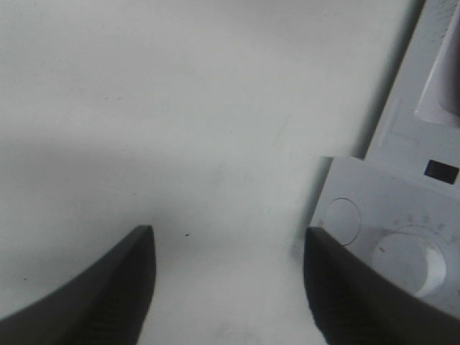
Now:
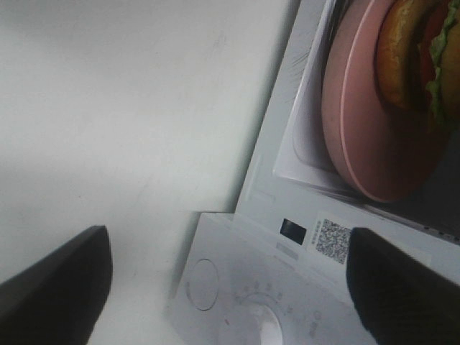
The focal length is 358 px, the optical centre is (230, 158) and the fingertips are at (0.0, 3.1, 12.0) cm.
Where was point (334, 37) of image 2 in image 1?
out of view
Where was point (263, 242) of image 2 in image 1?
[412, 180]
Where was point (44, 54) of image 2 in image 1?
out of view
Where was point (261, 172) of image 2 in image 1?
[399, 115]
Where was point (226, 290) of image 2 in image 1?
[370, 225]
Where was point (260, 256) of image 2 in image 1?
[414, 191]
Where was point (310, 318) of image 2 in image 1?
out of view
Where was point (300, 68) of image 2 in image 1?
[449, 5]
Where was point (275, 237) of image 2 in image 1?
[421, 178]
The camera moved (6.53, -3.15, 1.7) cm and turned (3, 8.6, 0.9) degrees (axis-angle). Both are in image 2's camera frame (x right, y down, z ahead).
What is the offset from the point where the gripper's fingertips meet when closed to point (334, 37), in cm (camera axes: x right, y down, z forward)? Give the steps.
Same point in image 1: out of view, so can't triangulate
Depth by eye ≈ 27.8 cm
Right of the camera = (x - centre x) * depth / focal length = (334 - 230) * 27.8 / 358 = 8.1 cm
Down from the camera = (y - centre y) * depth / focal length = (37 - 158) * 27.8 / 358 = -9.4 cm
Offset = (right, down, depth) - fingertips = (8.1, -9.4, 27.8) - (0.0, 3.1, 12.0) = (8.1, -12.5, 15.8) cm
Between the fingers? no
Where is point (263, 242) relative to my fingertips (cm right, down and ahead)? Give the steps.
Same point in image 1: (412, 180)
Lens distortion: small
Corrected for the turn = (412, 180) rotated by (-3, -8.6, -0.9) degrees = (350, 195)
Disparity in x = 350 - 263 = 87 px
Pixels from centre = 350 - 230 = 120 px
Depth = (focal length * move right - pixels from centre * move ahead) / disparity = (358 * 6.53 - 120 * 1.7) / 87 = (2337.74 - 204) / 87 = 2133.74 / 87 = 24.5 cm
Right of the camera = (x - centre x) * depth / focal length = (263 - 230) * 24.5 / 358 = 2.3 cm
Down from the camera = (y - centre y) * depth / focal length = (242 - 158) * 24.5 / 358 = 5.7 cm
Offset = (right, down, depth) - fingertips = (2.3, 5.7, 24.5) - (0.0, 3.1, 12.0) = (2.3, 2.6, 12.5) cm
Between the fingers? no
